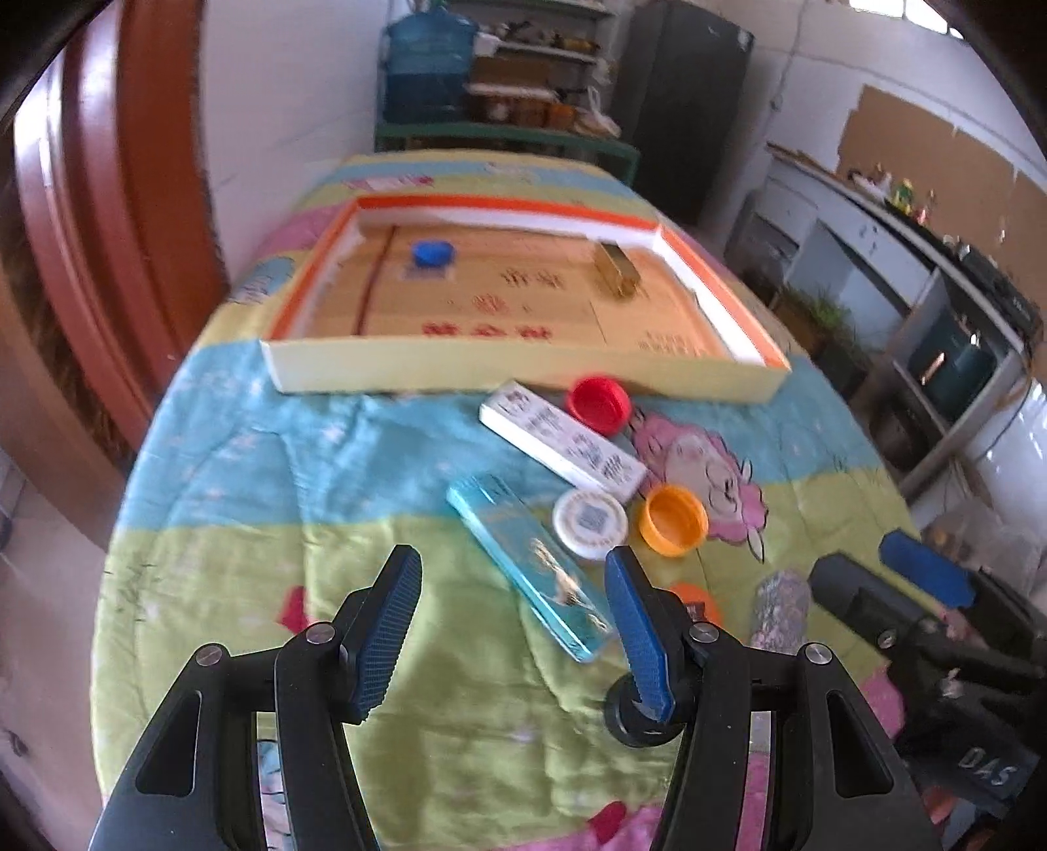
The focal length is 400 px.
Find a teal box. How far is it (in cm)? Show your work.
Location: (531, 567)
Edges: (510, 581), (557, 543)
Size in pixels = √((557 - 510)² + (581 - 543)²) = 60 px
True size ≈ 2.2 cm
Depth = focal length · true size / size in pixels = 400 · 2.2 / 60 = 14.7 cm
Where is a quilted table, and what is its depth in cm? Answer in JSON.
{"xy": [216, 472], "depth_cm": 14.9}
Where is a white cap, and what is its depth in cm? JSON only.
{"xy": [589, 524], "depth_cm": 15.0}
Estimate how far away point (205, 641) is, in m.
0.10
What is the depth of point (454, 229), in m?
0.32
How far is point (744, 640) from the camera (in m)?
0.14
